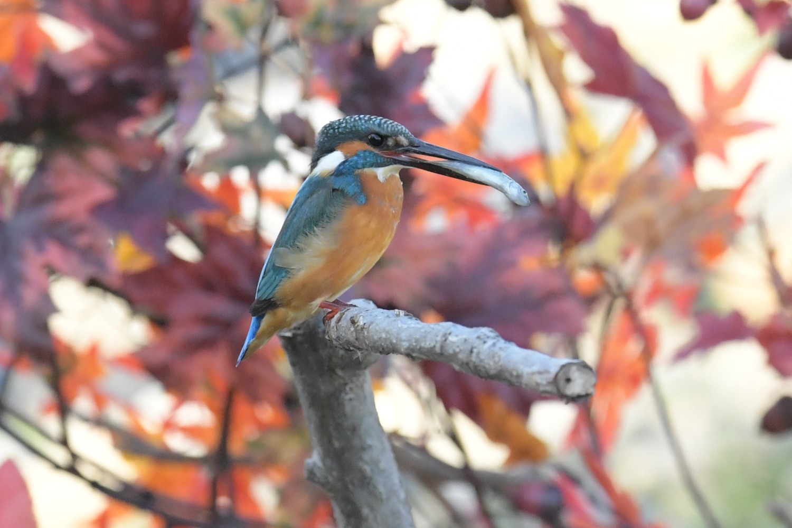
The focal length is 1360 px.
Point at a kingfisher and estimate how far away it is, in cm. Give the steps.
Pixel: (348, 218)
Edge pixels: (237, 363), (424, 142)
Size in the image = √((424 - 237)² + (363 - 142)²) = 289 px
Physical size ≈ 12.0 cm
Distance = focal length · physical size / size in the image = 1360 · 12.0 / 289 = 56.5 cm
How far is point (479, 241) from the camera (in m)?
0.778
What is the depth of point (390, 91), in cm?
71.8
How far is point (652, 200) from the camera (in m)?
0.772
